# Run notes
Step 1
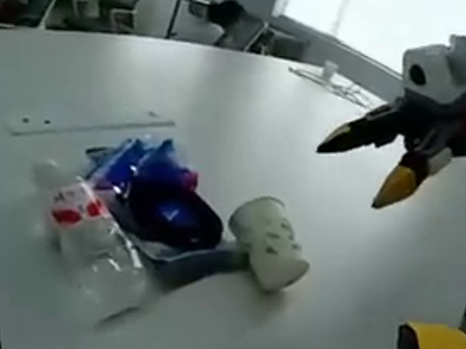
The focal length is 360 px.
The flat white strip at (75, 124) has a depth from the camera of 52 centimetres.
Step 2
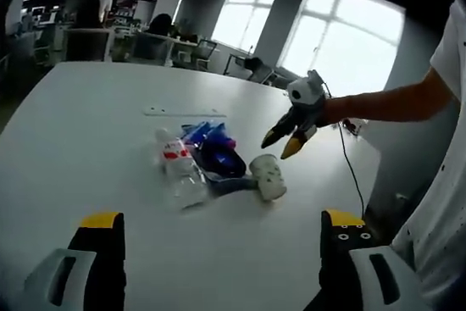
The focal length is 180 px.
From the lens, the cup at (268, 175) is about 34 centimetres away.
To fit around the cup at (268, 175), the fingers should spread 6 centimetres.
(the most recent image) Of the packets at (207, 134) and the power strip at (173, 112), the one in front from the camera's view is the packets.
